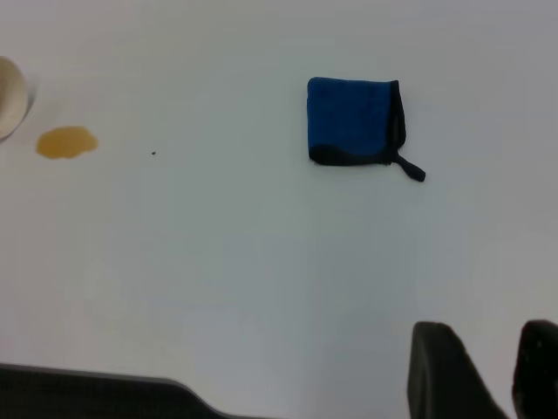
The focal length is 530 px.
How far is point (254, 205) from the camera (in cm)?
55.5
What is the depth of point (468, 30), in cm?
70.1
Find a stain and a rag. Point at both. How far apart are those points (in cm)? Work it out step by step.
Stain: pixel (66, 142), depth ≈ 59.5 cm
Rag: pixel (353, 121), depth ≈ 59.8 cm
Gap in the image plane ≈ 32.1 cm
Depth gap = 59.8 − 59.5 = 0.3 cm
Distance = √(gap in the image plane² + depth gap²) = √(32.1² + 0.3²) = 32.1 cm
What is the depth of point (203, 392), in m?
0.46
